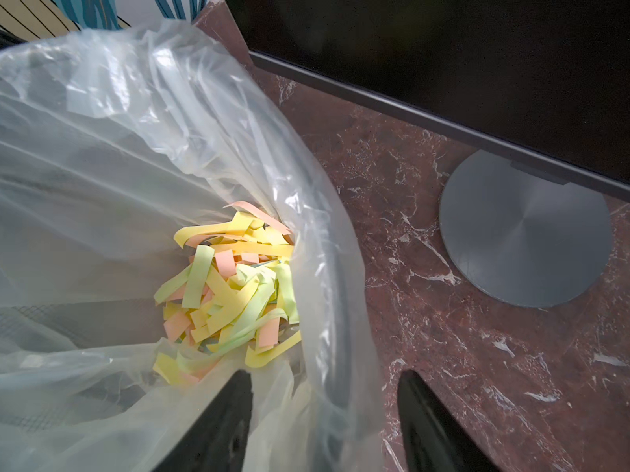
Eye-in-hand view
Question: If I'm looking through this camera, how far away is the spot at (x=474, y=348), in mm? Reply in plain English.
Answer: The spot at (x=474, y=348) sits 316 millimetres from the camera.

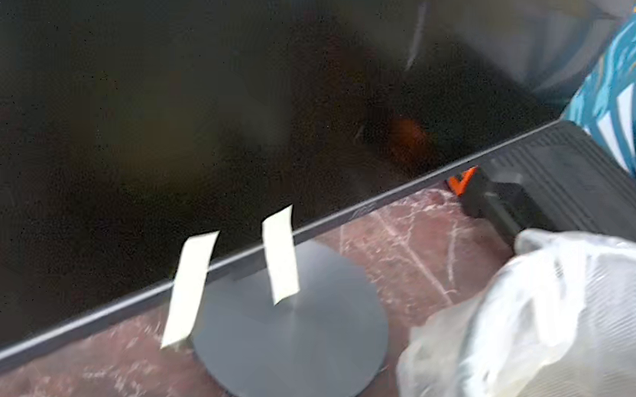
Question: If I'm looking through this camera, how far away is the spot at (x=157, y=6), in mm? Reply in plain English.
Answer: The spot at (x=157, y=6) sits 180 millimetres from the camera.

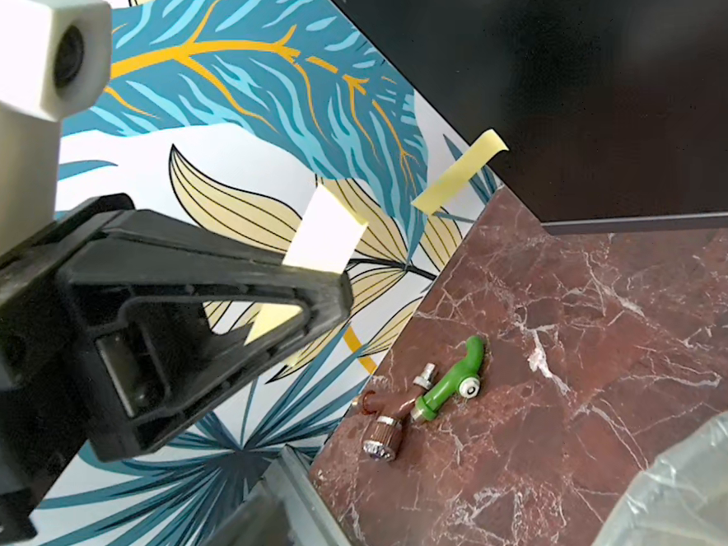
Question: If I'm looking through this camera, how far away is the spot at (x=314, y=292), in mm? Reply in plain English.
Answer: The spot at (x=314, y=292) sits 205 millimetres from the camera.

